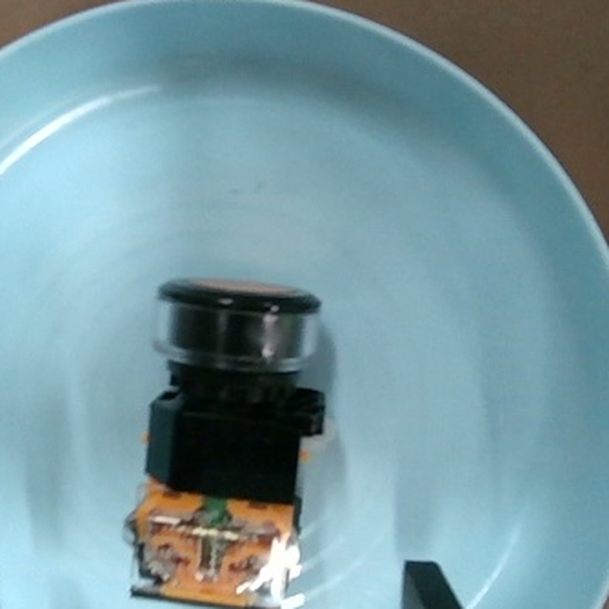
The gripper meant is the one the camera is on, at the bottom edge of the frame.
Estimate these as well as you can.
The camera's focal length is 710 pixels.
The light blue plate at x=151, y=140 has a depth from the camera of 163 mm.
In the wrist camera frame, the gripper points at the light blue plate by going up.
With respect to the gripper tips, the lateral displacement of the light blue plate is 11 mm left.
